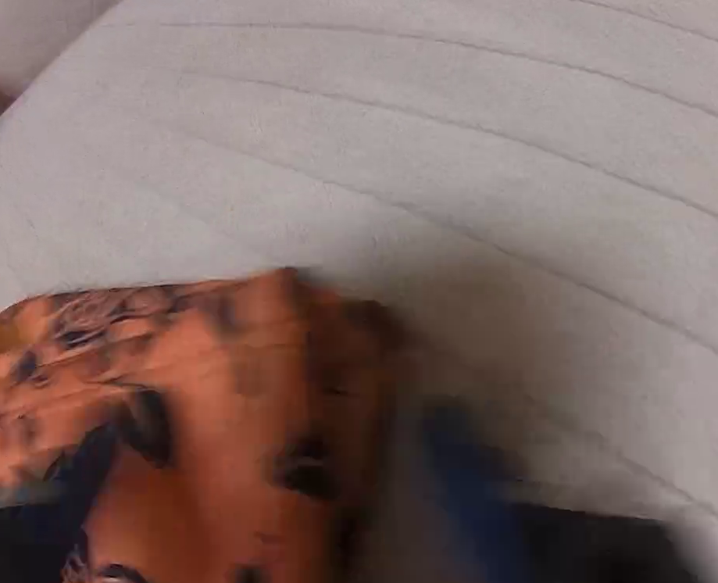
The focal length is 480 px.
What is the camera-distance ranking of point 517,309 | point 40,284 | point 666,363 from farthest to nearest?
1. point 40,284
2. point 517,309
3. point 666,363

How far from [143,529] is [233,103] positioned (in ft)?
0.658

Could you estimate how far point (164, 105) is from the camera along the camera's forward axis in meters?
0.262

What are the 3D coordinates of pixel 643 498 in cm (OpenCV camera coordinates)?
(7.6, 5.2, 10.0)

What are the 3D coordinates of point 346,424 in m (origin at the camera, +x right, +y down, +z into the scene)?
(-0.002, 0.034, 0.121)

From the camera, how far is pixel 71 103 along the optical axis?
1.152ft

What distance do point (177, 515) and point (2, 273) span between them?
0.310 metres

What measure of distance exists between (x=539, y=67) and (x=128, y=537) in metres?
0.197

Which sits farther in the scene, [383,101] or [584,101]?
[383,101]

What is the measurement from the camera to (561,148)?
5.53 inches

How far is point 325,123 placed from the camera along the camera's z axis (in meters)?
0.192

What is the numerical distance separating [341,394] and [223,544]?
0.049 metres

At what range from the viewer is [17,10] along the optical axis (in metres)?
0.395

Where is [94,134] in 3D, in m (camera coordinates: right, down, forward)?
(-0.188, -0.115, 0.299)

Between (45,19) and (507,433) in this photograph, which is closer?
(507,433)

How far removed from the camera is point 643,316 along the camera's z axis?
115 mm

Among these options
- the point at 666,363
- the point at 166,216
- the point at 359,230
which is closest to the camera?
the point at 666,363

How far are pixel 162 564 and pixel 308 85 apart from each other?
0.196 m

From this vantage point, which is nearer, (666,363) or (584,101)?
(666,363)

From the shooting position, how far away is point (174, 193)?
0.225m

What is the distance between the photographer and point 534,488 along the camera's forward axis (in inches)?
4.48

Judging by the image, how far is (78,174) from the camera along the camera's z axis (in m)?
0.289

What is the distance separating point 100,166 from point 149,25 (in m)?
0.148
